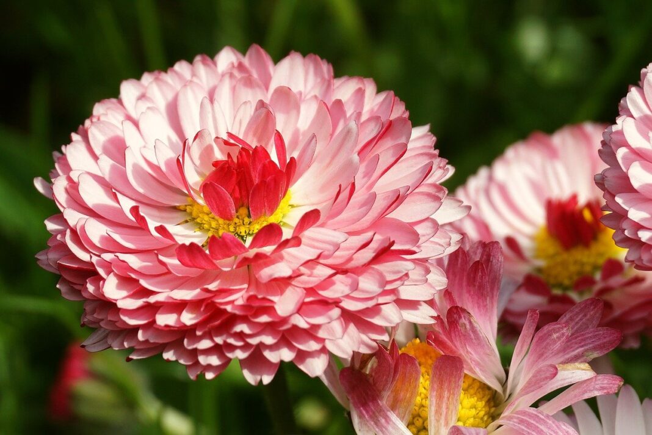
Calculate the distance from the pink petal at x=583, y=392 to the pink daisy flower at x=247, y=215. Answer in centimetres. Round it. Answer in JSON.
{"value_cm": 4}

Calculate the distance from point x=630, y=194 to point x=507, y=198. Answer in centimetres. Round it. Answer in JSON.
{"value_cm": 6}

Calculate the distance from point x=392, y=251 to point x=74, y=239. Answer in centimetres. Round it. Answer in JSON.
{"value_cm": 3}

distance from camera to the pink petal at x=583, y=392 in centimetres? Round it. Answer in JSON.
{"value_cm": 12}

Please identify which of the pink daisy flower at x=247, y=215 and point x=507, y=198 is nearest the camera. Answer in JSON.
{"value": "pink daisy flower at x=247, y=215"}

